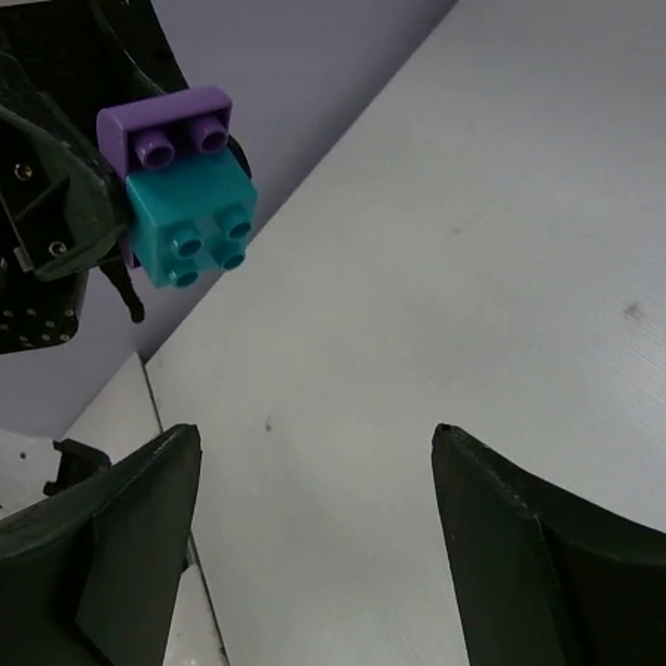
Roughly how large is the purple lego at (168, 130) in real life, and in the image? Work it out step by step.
Real size ≈ 3.9 cm
Edge pixels: (99, 148), (229, 116)
Size in the image = √((229 − 99)² + (148 − 116)²) = 134 px
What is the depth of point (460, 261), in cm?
53.9
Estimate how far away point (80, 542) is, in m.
0.078
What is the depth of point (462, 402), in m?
0.471
